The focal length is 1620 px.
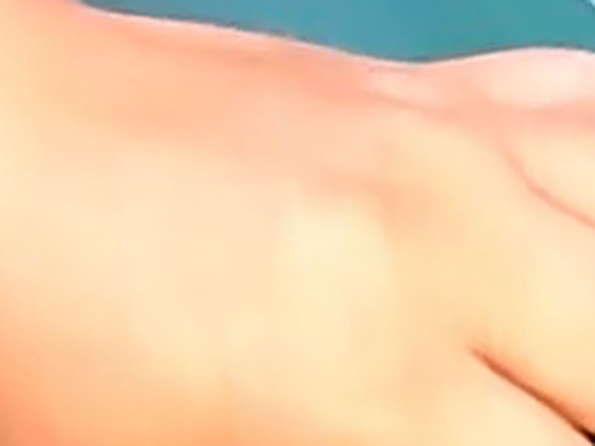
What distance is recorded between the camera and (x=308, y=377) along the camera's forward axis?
0.604 feet

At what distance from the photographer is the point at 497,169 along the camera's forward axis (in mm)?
199

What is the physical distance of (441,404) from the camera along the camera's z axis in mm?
185

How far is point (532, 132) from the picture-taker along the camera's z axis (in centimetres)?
20.5

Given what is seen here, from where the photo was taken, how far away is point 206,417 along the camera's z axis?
19.0 centimetres

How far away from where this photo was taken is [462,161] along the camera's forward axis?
199 mm

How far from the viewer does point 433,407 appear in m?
0.185

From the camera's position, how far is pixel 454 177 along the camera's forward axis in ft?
0.646
